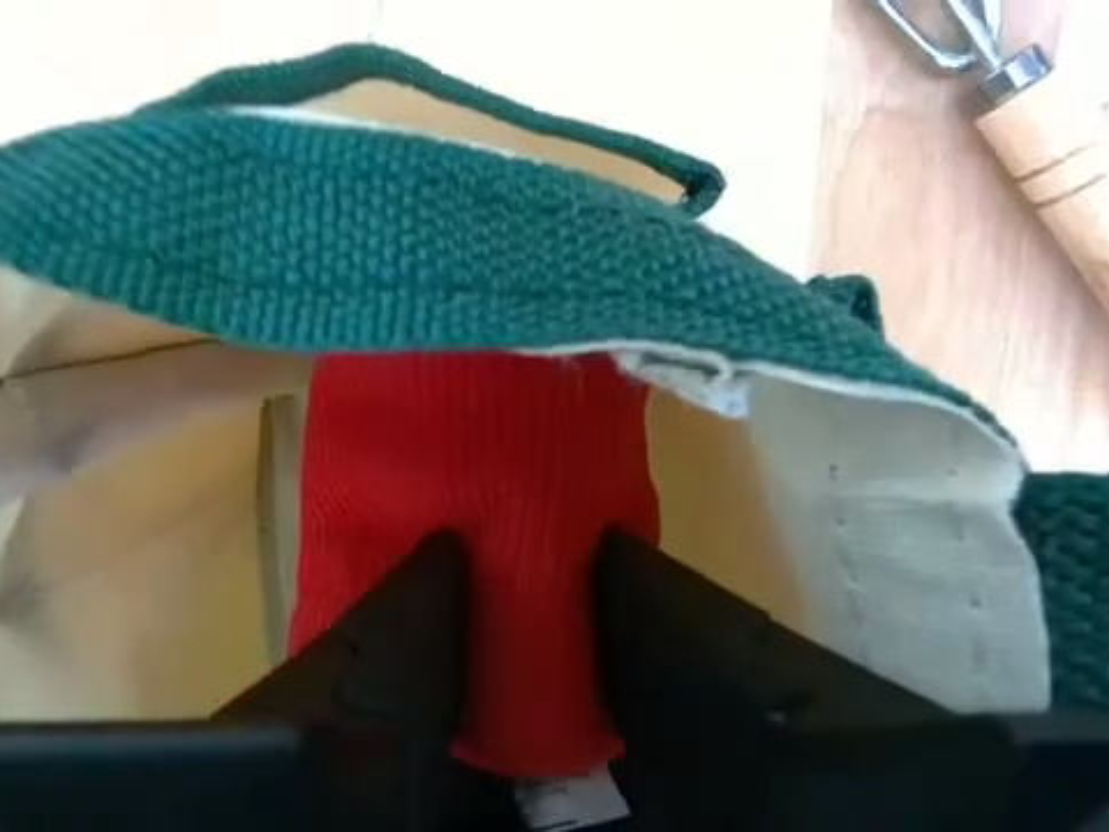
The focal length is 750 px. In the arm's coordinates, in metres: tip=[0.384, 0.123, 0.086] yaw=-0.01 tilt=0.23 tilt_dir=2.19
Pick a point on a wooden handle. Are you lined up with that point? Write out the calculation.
Wooden handle: pixel (1038, 130)
Spot straight below the gripper: (516, 553)
Offset right in the picture: about 0.105 m
Offset up in the picture: about 0.072 m
Picture right, in the arm's axes = (cos(yaw), sin(yaw)) = (cos(-0.01), sin(-0.01)) = (1.000, -0.010)
Picture up, in the arm's axes = (-sin(yaw), cos(yaw)) = (0.010, 1.000)
Move = offset right * picture right + offset up * picture up = 0.105 * (1.000, -0.010) + 0.072 * (0.010, 1.000) = (0.106, 0.071) m
Goal = tip + move = (0.384, 0.123) + (0.106, 0.071) = (0.490, 0.194) m
Distance to move = sqrt(0.106^2 + 0.071^2) = 0.128 m
Lined up (within 0.02 m)? 0.128 >= 0.02, so no
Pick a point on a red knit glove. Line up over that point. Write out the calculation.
Red knit glove: pixel (479, 442)
Spot straight below the gripper: (516, 553)
Offset right in the picture: about -0.004 m
Offset up in the picture: about 0.019 m
Picture right, in the arm's axes = (cos(yaw), sin(yaw)) = (cos(-0.01), sin(-0.01)) = (1.000, -0.010)
Picture up, in the arm's axes = (-sin(yaw), cos(yaw)) = (0.010, 1.000)
Move = offset right * picture right + offset up * picture up = -0.004 * (1.000, -0.010) + 0.019 * (0.010, 1.000) = (-0.004, 0.019) m
Goal = tip + move = (0.384, 0.123) + (-0.004, 0.019) = (0.380, 0.142) m
Distance to move = sqrt((-0.004)^2 + 0.019^2) = 0.019 m
Lined up to begin with (within 0.02 m)? 0.019 < 0.02, so yes
